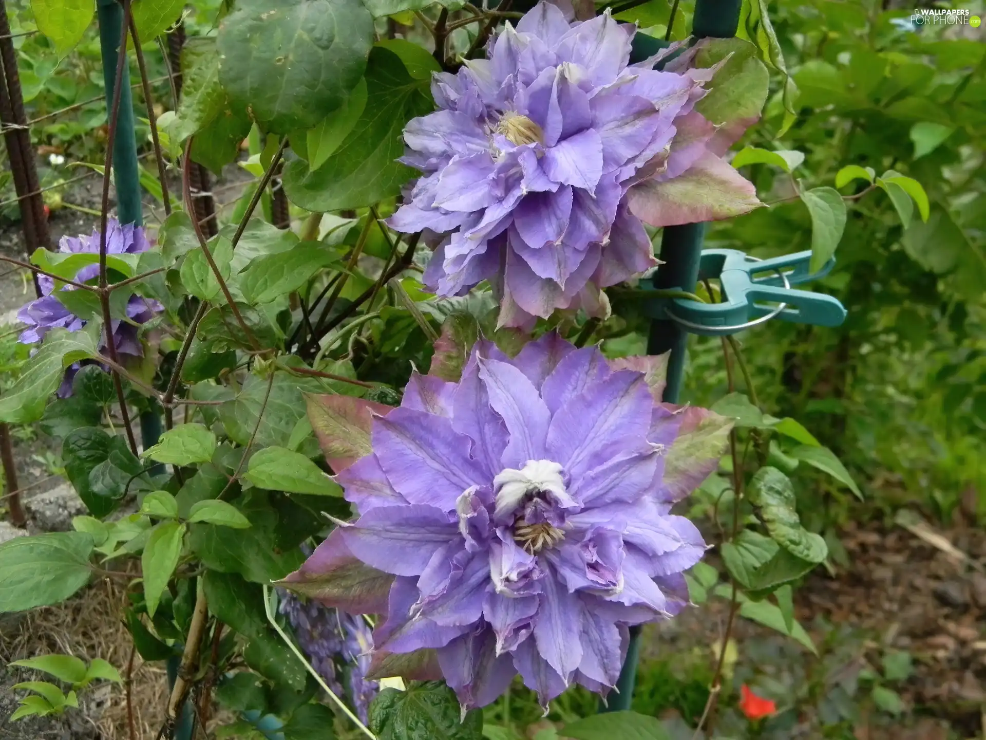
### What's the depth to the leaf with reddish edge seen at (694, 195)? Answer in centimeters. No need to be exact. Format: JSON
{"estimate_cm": 33}

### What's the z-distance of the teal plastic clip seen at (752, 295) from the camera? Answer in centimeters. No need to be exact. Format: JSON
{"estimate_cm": 41}

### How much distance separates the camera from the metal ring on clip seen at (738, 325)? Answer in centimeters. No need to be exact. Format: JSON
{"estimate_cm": 40}

